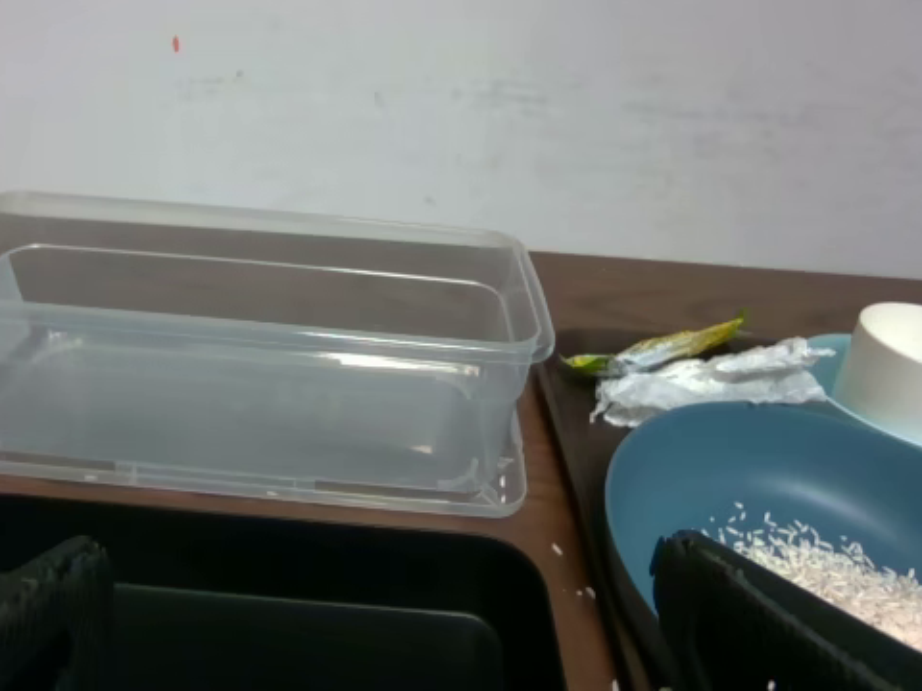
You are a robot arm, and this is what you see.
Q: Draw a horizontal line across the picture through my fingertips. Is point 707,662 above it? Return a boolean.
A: False.
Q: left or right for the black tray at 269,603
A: Going by the photo, left.
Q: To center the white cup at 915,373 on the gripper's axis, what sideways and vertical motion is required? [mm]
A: It's 264 mm right and 73 mm down.
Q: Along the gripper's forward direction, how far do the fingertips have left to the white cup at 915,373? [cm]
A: 19.7 cm from the fingertips.
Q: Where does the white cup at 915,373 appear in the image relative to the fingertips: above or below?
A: The white cup at 915,373 appears above the fingertips in the image.
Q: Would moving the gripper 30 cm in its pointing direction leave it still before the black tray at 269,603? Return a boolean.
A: false
